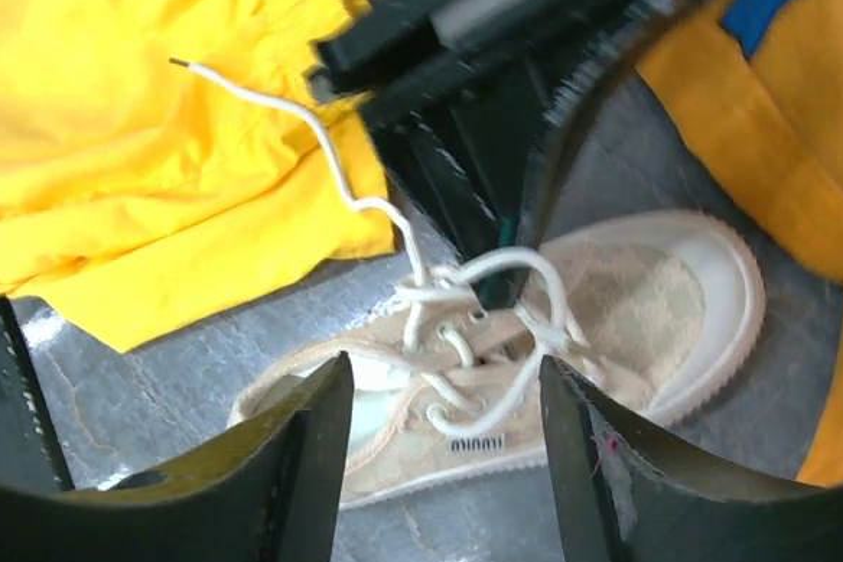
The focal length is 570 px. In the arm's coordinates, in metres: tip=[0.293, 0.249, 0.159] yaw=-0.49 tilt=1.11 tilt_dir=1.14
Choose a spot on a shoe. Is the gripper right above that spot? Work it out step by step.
Shoe: at (660, 315)
Where the gripper would land: (471, 393)
Offset right in the image: about 0.078 m
Offset up in the image: about 0.032 m
Image right, in the arm's axes = (cos(yaw), sin(yaw)) = (cos(-0.49), sin(-0.49)) = (0.882, -0.471)
Image up, in the arm's axes = (-sin(yaw), cos(yaw)) = (0.471, 0.882)
Move = offset right * image right + offset up * image up = 0.078 * (0.882, -0.471) + 0.032 * (0.471, 0.882) = (0.084, -0.009) m
New position = tip + move = (0.293, 0.249) + (0.084, -0.009) = (0.377, 0.240) m
Length of the move = sqrt(0.084^2 + (-0.009)^2) = 0.084 m
Lined up (within 0.02 m)? 0.084 >= 0.02, so no
